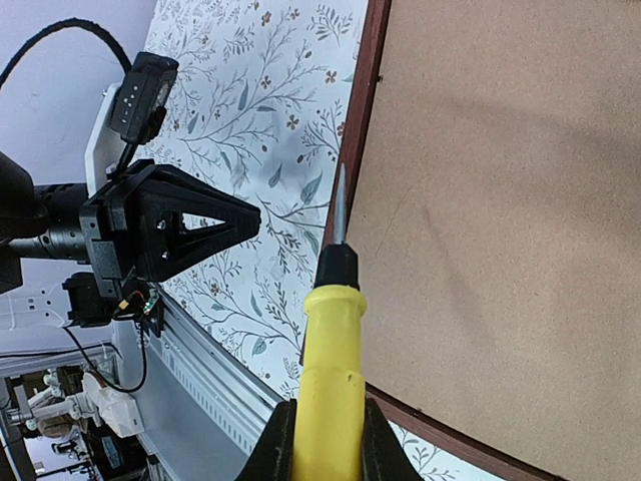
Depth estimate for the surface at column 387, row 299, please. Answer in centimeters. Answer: About 23.5 centimeters from the camera.
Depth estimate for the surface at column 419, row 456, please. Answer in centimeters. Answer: About 23.0 centimeters from the camera.
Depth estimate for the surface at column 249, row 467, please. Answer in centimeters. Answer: About 6.1 centimeters from the camera.
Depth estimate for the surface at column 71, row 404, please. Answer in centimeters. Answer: About 99.3 centimeters from the camera.
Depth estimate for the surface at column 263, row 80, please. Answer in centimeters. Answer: About 31.4 centimeters from the camera.
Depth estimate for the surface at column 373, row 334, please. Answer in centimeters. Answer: About 24.3 centimeters from the camera.
